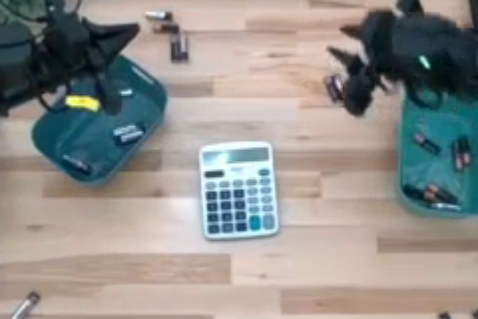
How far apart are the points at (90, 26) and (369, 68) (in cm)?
37.1
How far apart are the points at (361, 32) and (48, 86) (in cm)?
40.3
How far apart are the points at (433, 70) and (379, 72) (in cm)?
12.0
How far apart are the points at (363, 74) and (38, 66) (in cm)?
42.0
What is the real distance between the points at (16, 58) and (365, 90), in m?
0.43
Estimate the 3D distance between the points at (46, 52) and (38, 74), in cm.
3.1
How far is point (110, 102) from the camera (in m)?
0.80
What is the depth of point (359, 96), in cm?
81.9
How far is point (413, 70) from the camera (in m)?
0.80
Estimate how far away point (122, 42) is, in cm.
85.5
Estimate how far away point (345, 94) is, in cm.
81.5
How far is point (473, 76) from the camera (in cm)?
73.0
